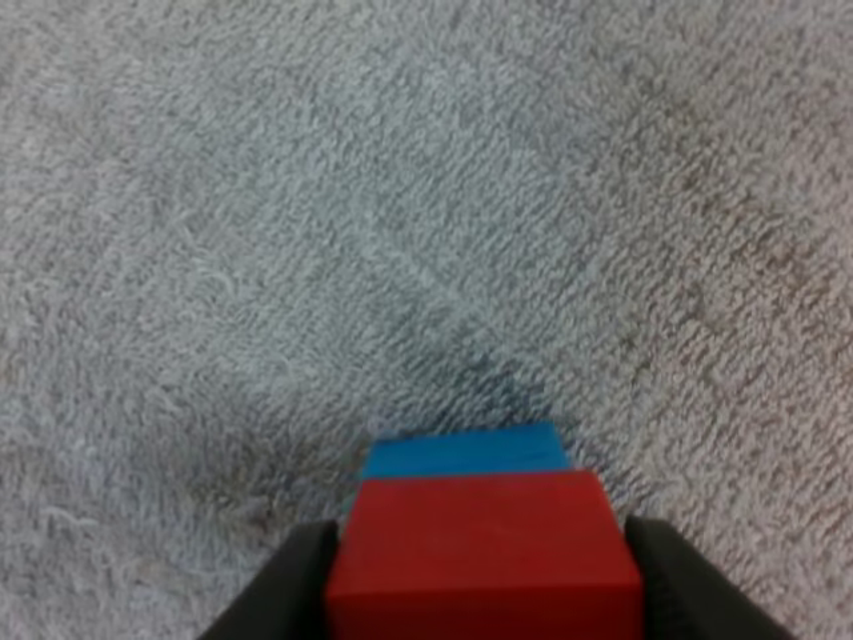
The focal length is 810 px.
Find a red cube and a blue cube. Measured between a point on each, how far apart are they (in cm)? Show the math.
Red cube: pixel (485, 539), depth: about 10.1 cm
Blue cube: pixel (460, 454), depth: about 16.5 cm
Gap across the image: about 0.2 cm
Depth gap = 16.5 - 10.1 = 6.4 cm
Total distance = sqrt(gap across the image^2 + depth gap^2) = sqrt(0.2^2 + 6.4^2) = 6.4 cm
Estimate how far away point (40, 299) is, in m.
0.172
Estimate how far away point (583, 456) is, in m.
0.180
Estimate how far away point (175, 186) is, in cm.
17.1
